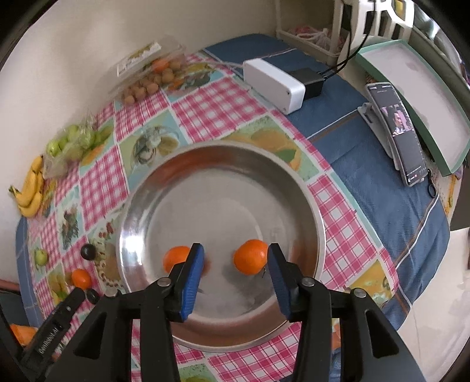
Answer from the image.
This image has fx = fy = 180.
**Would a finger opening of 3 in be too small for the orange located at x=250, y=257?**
No.

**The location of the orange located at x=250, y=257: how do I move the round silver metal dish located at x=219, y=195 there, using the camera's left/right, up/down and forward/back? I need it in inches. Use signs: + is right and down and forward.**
[+1.3, +2.3, -2.3]

